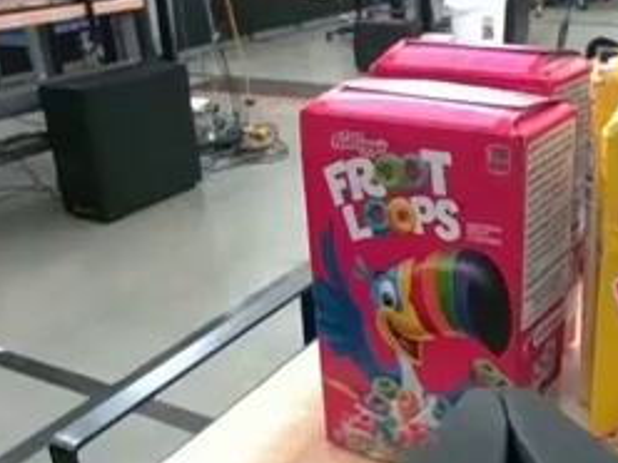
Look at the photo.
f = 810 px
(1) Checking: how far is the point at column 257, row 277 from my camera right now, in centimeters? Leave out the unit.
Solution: 301
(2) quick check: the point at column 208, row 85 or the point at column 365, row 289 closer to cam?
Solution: point at column 365, row 289
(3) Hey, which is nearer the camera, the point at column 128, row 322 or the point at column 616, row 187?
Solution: point at column 616, row 187
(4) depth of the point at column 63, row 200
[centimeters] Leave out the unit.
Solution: 387
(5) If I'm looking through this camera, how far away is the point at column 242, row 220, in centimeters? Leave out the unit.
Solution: 358
